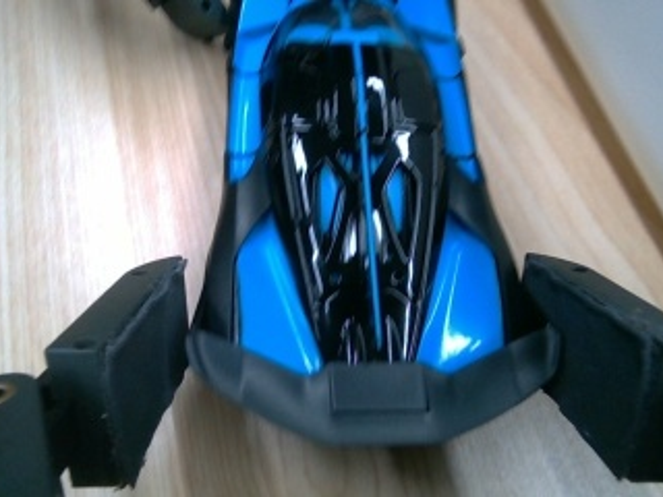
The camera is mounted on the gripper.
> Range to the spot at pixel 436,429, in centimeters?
Roughly 7.1 cm
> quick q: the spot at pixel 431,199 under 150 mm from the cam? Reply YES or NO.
YES
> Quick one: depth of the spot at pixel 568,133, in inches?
Roughly 5.9 in
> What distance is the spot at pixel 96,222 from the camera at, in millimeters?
Roughly 122 mm
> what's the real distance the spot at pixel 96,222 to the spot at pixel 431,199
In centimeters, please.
Roughly 9.0 cm
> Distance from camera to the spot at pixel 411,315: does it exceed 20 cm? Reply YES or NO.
NO
